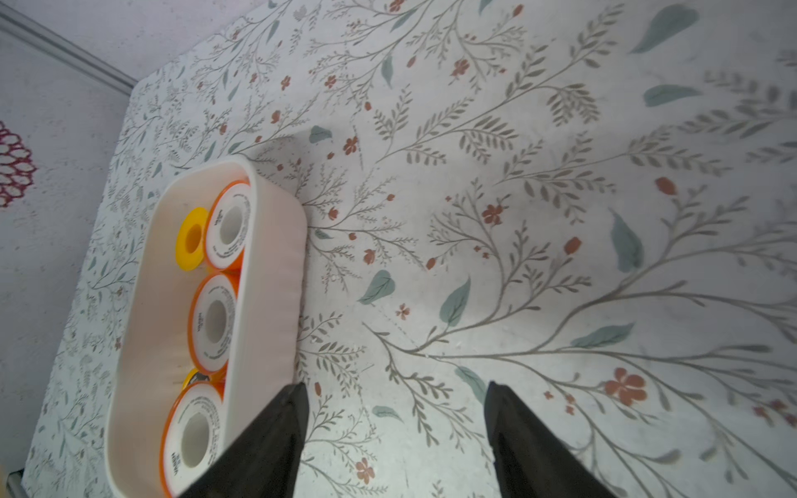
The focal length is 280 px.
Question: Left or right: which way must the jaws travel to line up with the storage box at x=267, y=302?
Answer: left

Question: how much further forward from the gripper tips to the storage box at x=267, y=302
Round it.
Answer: roughly 0.10 m

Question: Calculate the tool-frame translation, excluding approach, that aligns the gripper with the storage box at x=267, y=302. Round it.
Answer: 0.09 m to the left; 0.04 m down

